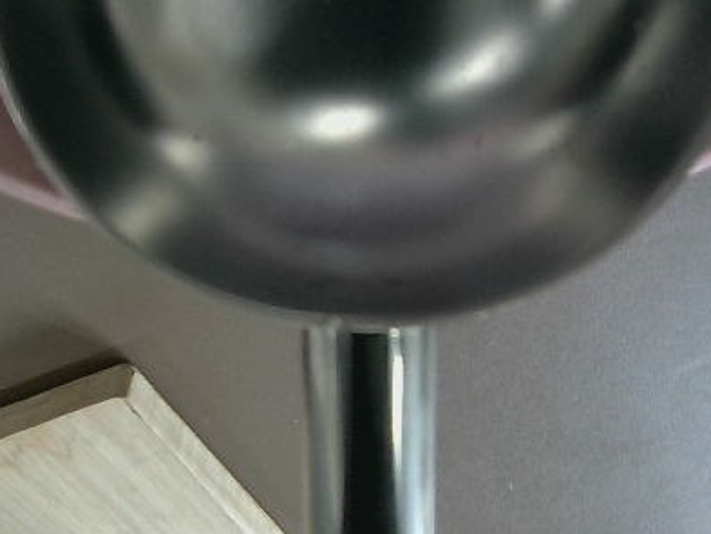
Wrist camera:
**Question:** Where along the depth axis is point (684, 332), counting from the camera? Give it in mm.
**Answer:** 292 mm

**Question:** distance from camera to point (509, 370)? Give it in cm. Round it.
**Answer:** 30 cm

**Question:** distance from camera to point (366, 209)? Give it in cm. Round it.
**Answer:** 10 cm

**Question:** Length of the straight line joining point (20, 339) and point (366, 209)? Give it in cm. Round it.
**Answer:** 21 cm

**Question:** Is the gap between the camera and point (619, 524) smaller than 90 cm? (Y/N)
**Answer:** Y

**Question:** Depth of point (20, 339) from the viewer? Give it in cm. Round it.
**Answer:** 27 cm

